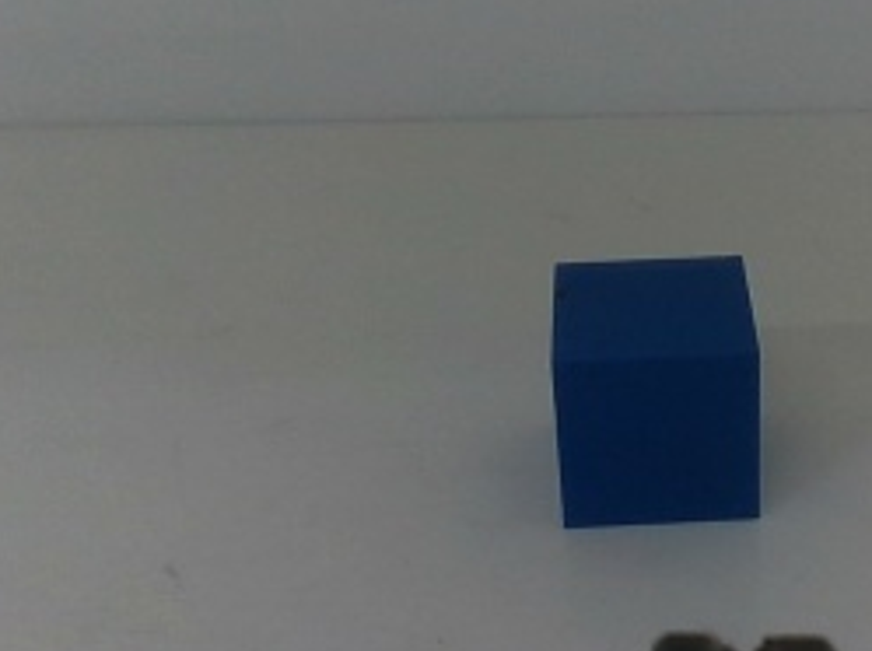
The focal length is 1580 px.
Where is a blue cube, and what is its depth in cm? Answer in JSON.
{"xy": [656, 362], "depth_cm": 37.8}
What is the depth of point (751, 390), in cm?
38.3
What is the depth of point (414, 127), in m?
0.647
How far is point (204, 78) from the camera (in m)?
0.654
